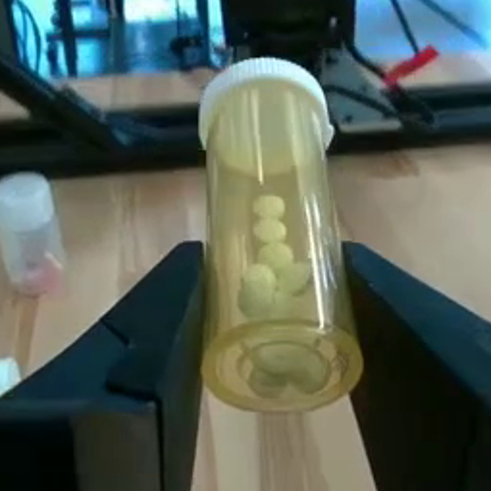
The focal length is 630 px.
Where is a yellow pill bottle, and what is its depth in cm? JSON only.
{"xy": [282, 353], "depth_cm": 8.4}
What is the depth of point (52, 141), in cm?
46.3
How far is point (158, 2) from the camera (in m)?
3.005
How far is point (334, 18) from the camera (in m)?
0.416
